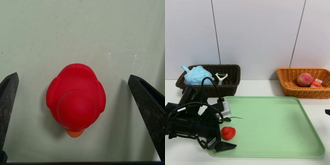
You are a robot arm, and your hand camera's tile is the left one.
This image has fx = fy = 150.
Need depth of the surface at column 64, row 117 from the camera. (Unit: centimeters) No need to be exact. Tell me briefly.
The camera is 9 centimetres from the surface at column 64, row 117.
Need depth of the duck @ column 76, row 98 from the camera. (Unit: centimeters) No need to be exact. Tell me briefly.
The camera is 9 centimetres from the duck @ column 76, row 98.
Need depth of the surface at column 94, row 157 from the camera. (Unit: centimeters) No need to be exact. Tell me briefly.
The camera is 13 centimetres from the surface at column 94, row 157.
Need depth of the surface at column 80, row 116 from the camera. (Unit: centimeters) No need to be exact. Tell me briefly.
The camera is 9 centimetres from the surface at column 80, row 116.
